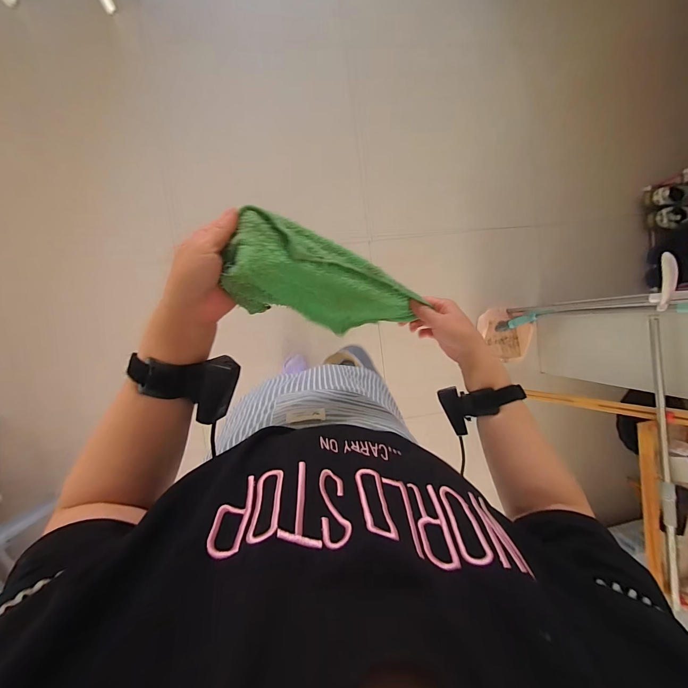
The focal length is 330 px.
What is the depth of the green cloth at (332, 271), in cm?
42.5
